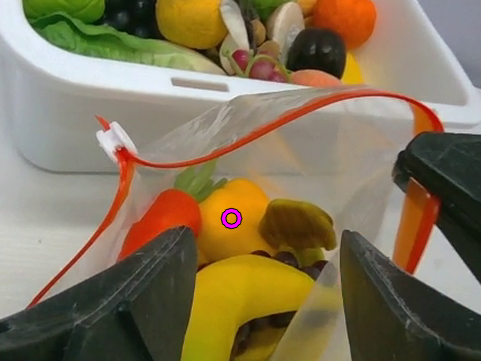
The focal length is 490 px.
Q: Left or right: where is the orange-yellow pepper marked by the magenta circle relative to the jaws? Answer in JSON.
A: {"answer": "left"}
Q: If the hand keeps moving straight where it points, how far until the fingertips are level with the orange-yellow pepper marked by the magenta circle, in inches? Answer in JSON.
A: {"answer_in": 3.7}
